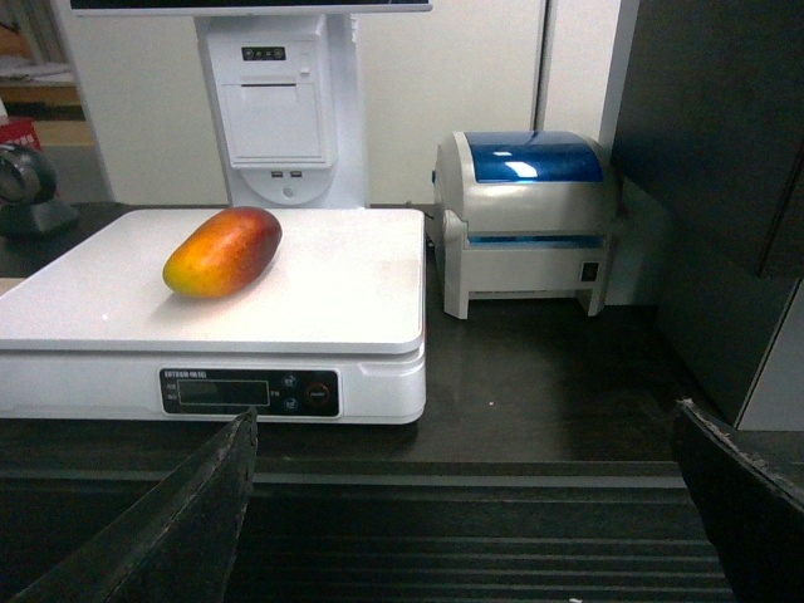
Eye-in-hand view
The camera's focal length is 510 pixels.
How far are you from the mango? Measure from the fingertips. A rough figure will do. 0.33 meters
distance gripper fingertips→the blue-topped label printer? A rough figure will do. 0.42 meters
